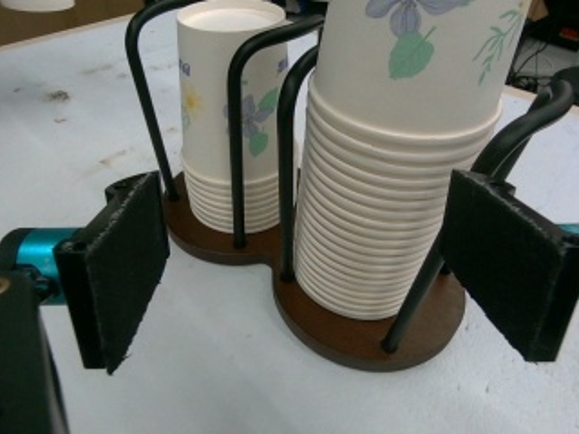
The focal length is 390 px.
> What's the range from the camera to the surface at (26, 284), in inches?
2.5
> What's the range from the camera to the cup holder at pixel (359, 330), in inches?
7.8
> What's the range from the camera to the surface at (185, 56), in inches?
7.4
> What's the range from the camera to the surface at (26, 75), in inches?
17.2
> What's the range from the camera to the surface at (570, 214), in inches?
11.3
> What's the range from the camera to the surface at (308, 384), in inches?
7.4
